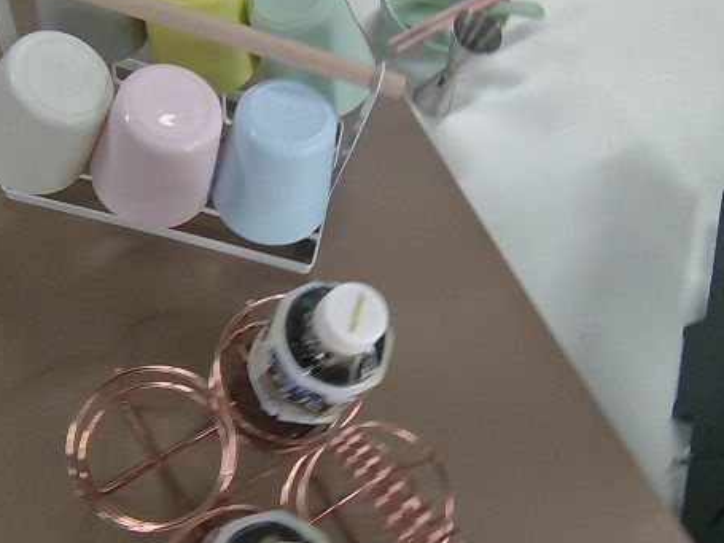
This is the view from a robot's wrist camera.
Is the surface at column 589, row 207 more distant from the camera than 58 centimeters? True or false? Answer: true
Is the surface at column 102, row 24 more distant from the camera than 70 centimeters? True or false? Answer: false
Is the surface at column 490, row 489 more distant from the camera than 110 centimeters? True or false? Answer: false
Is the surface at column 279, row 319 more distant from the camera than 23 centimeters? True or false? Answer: true
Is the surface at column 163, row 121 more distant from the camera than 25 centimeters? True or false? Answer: true
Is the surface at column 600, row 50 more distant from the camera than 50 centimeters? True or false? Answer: true
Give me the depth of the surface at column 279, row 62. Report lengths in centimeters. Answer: around 43.8 centimeters
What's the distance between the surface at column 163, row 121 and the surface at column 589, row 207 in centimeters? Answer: around 53.0 centimeters
